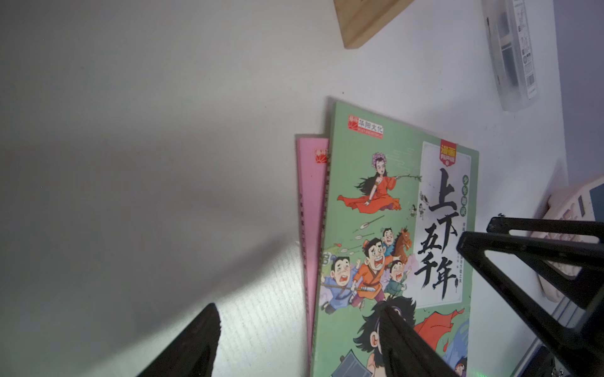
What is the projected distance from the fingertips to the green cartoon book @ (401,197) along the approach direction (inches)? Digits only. 3.5
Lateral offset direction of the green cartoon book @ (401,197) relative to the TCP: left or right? right
